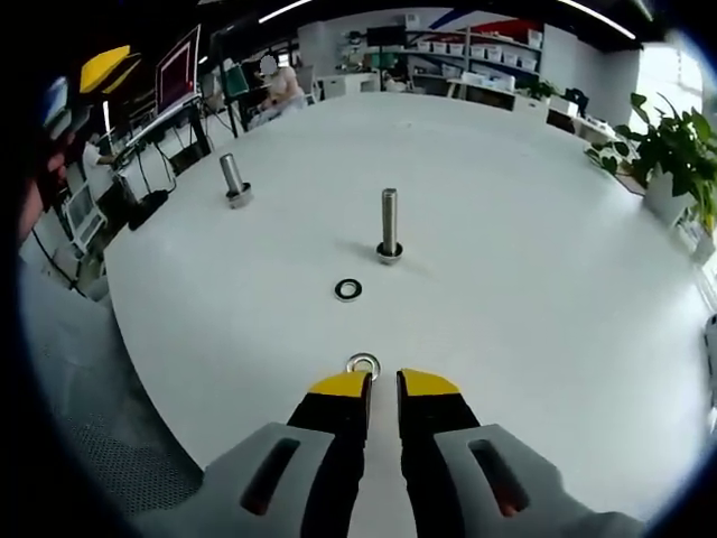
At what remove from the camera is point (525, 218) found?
8.86 inches

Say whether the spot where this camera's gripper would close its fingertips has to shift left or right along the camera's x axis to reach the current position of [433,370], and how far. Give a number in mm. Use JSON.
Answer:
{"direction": "right", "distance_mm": 22}

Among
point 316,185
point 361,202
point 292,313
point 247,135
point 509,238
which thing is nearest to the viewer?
point 292,313

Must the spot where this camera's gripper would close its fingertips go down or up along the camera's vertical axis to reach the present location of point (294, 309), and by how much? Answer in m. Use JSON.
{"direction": "up", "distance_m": 0.025}

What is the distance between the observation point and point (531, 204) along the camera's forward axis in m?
0.244

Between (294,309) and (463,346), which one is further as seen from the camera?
(294,309)

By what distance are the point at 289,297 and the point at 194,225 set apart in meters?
0.206

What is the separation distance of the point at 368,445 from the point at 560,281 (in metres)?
0.199

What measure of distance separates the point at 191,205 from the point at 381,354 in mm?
364

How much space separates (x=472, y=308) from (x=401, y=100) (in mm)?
852

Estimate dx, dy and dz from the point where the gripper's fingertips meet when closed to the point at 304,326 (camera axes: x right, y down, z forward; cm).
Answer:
(-6.0, -1.5, 2.3)

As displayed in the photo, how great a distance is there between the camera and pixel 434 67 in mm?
2964

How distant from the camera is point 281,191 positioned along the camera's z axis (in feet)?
0.892

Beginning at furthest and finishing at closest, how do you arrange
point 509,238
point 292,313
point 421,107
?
point 421,107 > point 509,238 > point 292,313

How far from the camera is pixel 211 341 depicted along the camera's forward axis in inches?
5.51

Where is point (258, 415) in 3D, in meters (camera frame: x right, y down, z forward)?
(-0.071, 0.089, 0.109)

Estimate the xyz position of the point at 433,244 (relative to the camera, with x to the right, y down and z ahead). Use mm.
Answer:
(48, -19, 198)

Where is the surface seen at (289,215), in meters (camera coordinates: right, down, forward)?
(-0.092, -0.054, 0.235)

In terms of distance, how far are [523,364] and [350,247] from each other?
16.2 centimetres

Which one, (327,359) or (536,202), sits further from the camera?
(536,202)

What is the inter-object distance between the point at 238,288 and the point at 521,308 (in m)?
0.225

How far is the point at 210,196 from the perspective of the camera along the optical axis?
290mm

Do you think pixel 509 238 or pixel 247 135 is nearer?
pixel 509 238

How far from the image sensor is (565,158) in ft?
1.302

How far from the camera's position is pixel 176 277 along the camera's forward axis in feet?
0.600

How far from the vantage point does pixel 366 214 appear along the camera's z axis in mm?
228

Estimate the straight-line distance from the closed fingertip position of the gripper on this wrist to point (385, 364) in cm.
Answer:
0.8
